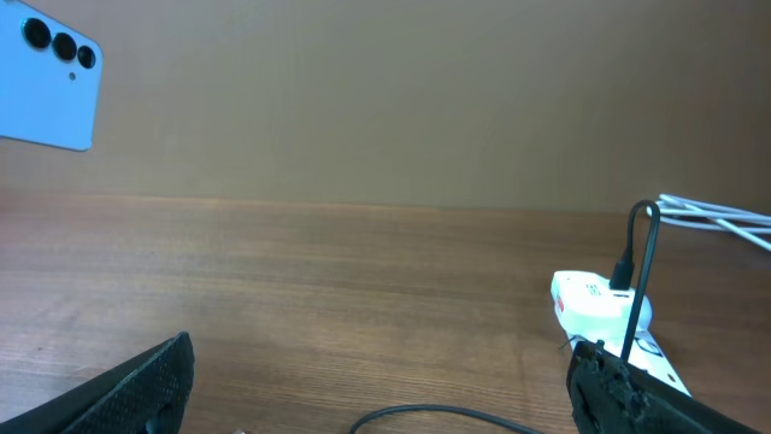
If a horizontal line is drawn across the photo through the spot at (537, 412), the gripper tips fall above it.
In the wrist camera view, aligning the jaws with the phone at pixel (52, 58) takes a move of 18.3 cm to the left and 6.2 cm up.
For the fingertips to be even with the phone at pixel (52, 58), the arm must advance 15.8 cm.
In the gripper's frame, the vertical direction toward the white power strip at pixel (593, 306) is down.
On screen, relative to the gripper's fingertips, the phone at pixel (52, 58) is higher.
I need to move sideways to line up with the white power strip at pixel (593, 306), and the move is 17.2 cm to the right.
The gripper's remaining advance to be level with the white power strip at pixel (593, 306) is 18.8 cm.
